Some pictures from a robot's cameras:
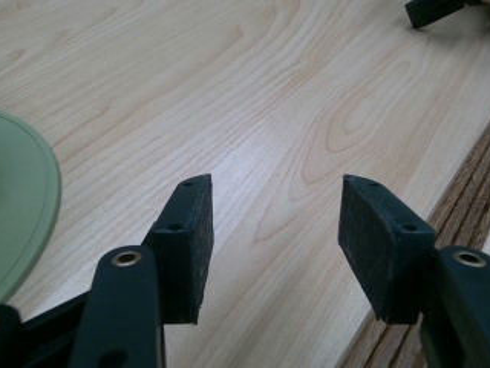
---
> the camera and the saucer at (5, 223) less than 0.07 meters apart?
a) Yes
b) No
b)
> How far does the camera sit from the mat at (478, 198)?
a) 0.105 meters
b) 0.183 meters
b)
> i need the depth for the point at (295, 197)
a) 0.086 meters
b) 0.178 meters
b)
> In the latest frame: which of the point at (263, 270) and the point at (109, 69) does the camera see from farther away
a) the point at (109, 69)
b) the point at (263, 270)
a)
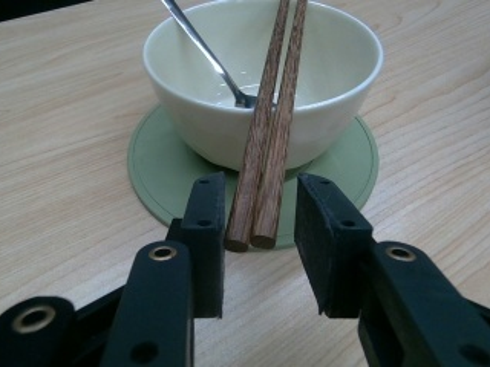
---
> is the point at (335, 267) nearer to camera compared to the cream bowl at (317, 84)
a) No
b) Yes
b)
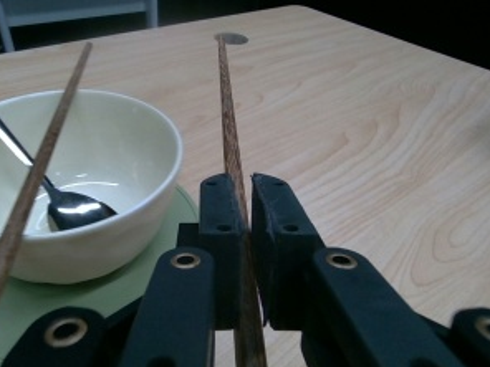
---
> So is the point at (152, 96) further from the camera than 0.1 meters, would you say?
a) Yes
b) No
a)
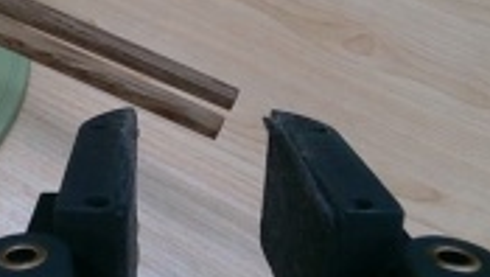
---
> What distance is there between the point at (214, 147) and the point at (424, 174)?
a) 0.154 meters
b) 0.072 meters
b)
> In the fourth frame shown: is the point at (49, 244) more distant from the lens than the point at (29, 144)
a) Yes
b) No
b)
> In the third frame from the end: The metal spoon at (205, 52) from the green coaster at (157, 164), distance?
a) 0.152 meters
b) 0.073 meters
b)
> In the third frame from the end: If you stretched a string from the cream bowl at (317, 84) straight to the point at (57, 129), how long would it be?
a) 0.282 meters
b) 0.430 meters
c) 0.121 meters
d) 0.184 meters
d)
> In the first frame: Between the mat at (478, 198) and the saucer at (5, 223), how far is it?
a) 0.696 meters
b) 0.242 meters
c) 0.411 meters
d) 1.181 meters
b)
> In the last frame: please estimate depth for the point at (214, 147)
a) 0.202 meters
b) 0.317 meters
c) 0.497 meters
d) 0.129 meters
a)
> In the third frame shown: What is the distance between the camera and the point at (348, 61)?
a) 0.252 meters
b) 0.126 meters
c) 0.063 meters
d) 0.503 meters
d)
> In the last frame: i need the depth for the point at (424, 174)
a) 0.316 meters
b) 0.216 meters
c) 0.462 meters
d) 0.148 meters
b)
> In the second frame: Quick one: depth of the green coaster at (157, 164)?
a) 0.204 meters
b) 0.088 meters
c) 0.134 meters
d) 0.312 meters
a)
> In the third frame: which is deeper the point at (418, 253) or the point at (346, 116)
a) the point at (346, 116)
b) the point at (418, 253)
a)
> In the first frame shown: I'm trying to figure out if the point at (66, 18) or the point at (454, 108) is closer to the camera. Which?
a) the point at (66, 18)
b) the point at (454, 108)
b)
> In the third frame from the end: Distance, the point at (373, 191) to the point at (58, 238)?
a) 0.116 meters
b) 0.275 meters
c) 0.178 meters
c)
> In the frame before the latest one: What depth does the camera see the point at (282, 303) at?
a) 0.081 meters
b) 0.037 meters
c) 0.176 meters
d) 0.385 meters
a)
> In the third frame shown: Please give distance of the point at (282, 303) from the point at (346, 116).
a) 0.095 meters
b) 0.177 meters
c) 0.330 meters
c)
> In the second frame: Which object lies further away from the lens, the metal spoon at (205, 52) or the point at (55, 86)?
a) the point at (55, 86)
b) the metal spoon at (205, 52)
a)
